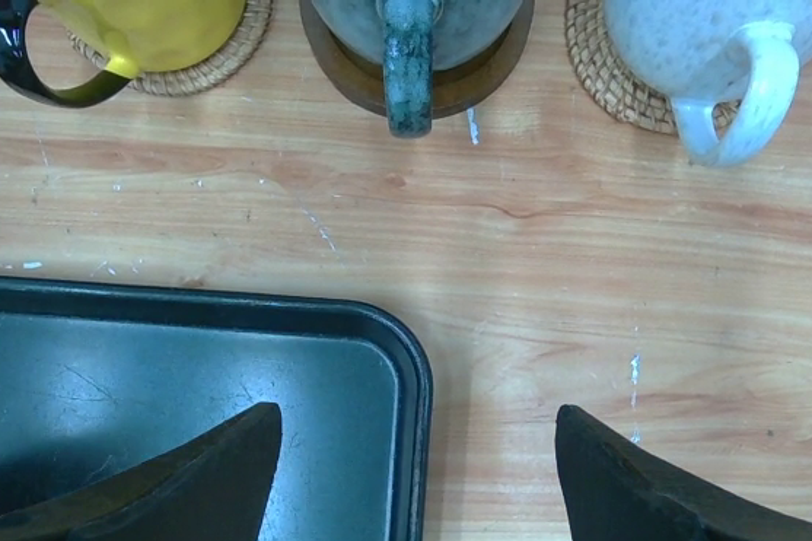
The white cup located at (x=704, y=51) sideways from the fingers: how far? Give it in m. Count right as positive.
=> 0.104
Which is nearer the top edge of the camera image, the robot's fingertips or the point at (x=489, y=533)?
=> The robot's fingertips
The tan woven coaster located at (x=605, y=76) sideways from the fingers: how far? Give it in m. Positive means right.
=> 0.084
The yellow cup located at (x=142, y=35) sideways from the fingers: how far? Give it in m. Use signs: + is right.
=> -0.113
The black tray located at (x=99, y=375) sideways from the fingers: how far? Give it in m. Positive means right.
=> -0.153
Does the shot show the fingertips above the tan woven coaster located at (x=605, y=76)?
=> No
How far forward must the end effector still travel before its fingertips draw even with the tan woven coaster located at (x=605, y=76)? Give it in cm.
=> 18.8
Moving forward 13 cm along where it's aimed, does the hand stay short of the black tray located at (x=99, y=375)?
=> No
